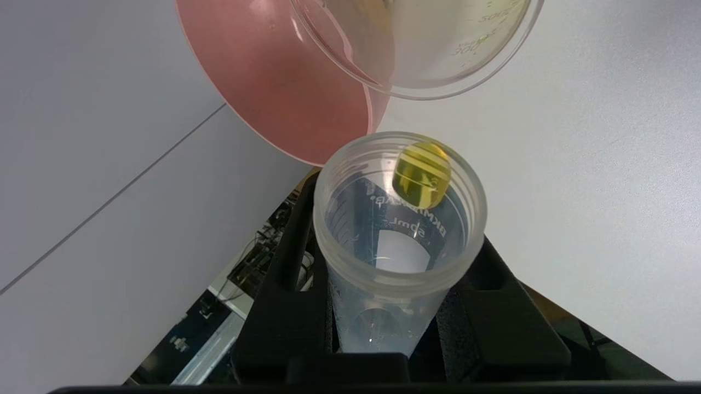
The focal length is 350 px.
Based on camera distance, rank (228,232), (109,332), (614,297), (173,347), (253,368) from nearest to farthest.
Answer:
1. (253,368)
2. (614,297)
3. (109,332)
4. (228,232)
5. (173,347)

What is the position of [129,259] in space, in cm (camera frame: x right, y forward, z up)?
(-26.2, 42.3, -7.8)

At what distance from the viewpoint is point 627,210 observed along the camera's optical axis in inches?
9.07

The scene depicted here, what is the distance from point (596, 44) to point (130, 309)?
57.0 centimetres

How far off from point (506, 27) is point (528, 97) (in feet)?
0.15

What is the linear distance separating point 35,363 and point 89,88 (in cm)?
31.8

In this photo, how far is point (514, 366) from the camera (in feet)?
0.21

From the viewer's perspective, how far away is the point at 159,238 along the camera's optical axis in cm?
45.5

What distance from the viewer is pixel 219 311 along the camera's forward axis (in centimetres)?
251.7

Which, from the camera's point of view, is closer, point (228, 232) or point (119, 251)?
point (119, 251)

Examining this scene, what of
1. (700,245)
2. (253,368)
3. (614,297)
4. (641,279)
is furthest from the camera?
(614,297)

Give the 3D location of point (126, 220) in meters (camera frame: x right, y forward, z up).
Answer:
(-0.241, 0.384, -0.028)

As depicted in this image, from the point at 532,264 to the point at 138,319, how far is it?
526 millimetres

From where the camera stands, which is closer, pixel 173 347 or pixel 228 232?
pixel 228 232

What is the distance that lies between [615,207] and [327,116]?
0.21 m

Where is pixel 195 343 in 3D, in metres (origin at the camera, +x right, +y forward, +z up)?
(-1.042, 2.418, -1.031)

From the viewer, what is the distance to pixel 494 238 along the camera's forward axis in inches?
13.35

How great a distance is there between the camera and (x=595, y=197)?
237 mm

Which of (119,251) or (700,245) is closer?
(700,245)

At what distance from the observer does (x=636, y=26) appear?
159 mm

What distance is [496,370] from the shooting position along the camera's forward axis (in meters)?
0.06

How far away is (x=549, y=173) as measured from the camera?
0.804ft

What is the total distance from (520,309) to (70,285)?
1.443 feet
